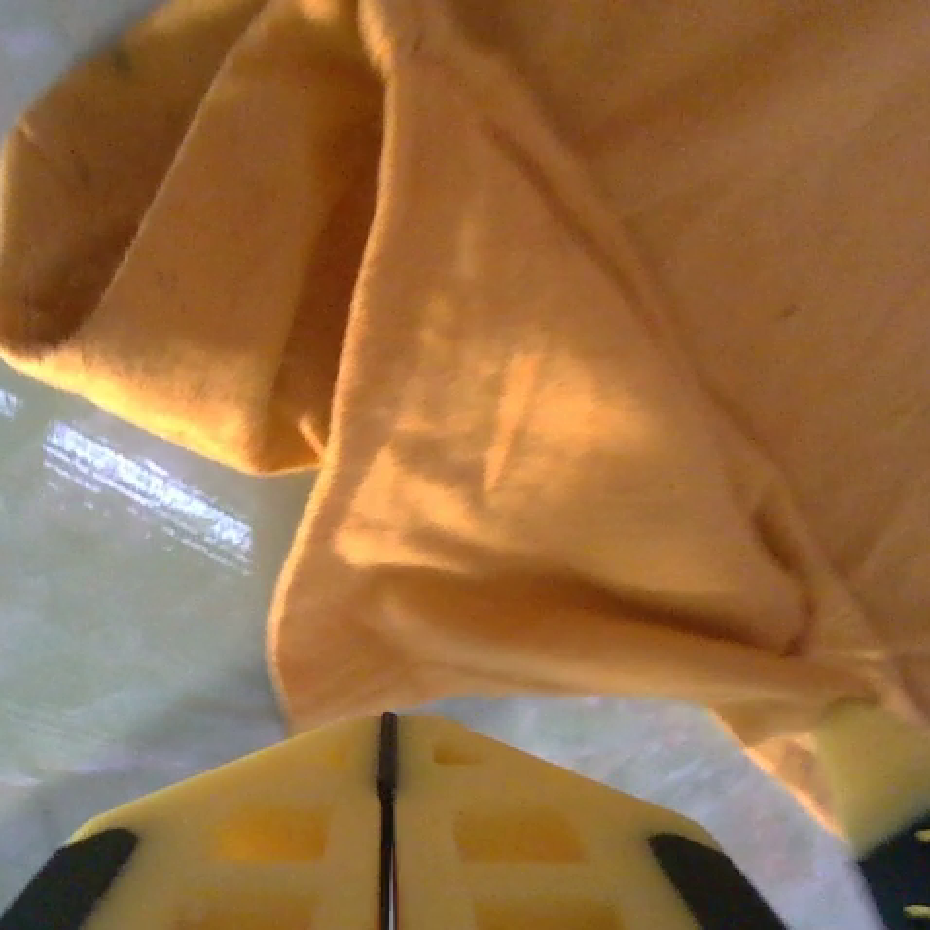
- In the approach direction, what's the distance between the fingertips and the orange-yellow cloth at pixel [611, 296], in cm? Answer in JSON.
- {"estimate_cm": 7.9}
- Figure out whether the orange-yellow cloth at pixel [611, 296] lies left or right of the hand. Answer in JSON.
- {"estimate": "right"}
